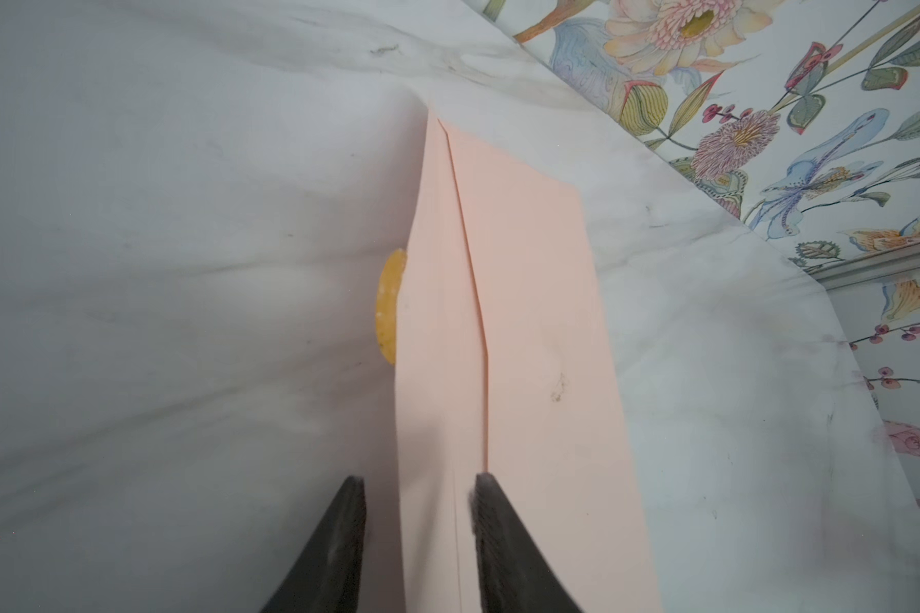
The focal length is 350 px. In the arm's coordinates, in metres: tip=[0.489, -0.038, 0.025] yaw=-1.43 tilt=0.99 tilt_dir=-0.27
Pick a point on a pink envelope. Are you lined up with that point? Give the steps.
Pink envelope: pixel (507, 390)
Where the gripper would land if it went straight down: (406, 492)
Gap right in the picture ≈ 0.046 m
Gap up in the picture ≈ 0.032 m
Picture right, in the arm's axes = (cos(yaw), sin(yaw)) = (cos(-1.43), sin(-1.43)) = (0.140, -0.990)
Picture up, in the arm's axes = (-sin(yaw), cos(yaw)) = (0.990, 0.140)
Move = gap right × picture right + gap up × picture up = 0.046 × (0.140, -0.990) + 0.032 × (0.990, 0.140) = (0.038, -0.041) m
New position = tip + move = (0.489, -0.038) + (0.038, -0.041) = (0.527, -0.079) m
Length of the move = √(0.038² + (-0.041)²) = 0.056 m
Lined up (within 0.02 m)? 0.056 ≥ 0.02, so no
